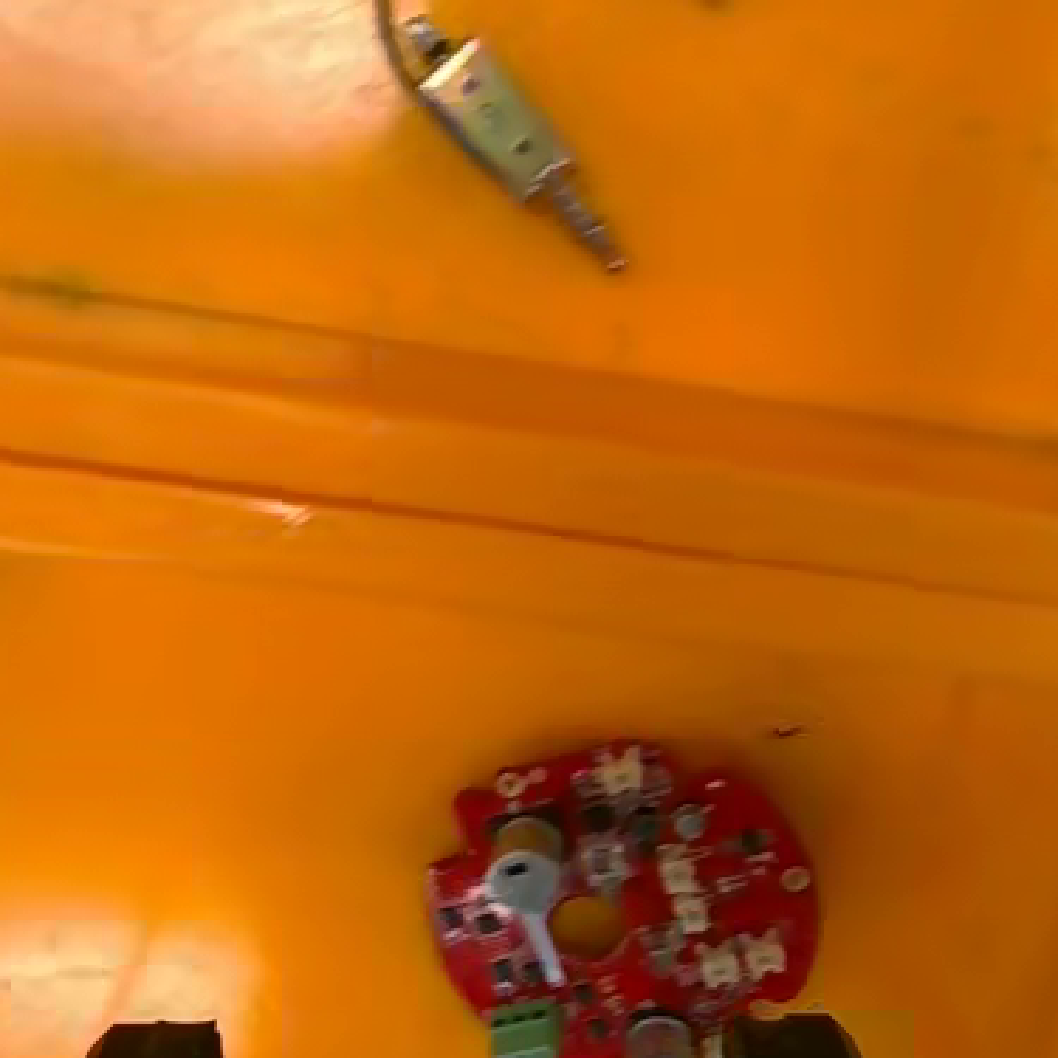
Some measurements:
**Question:** How much is the width of the round red circuit board at (706, 901)? In centimetres, please.
**Answer:** Around 9.0 centimetres.

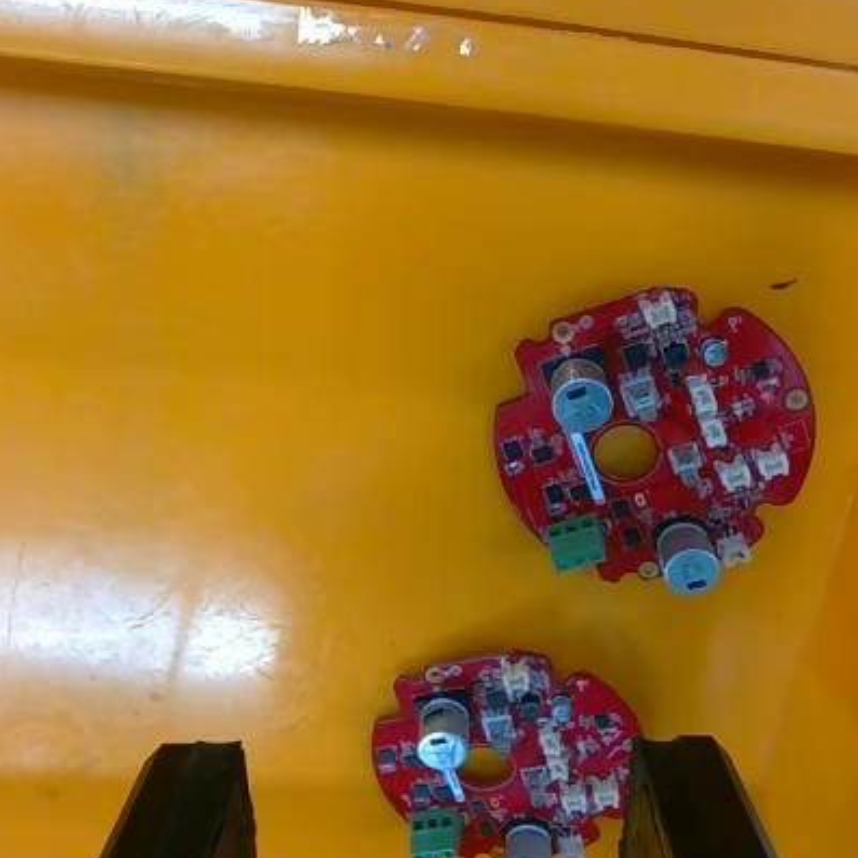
**Question:** How much is the width of the circuit board at (729, 418)? In centimetres, please.
**Answer:** Around 9.0 centimetres.

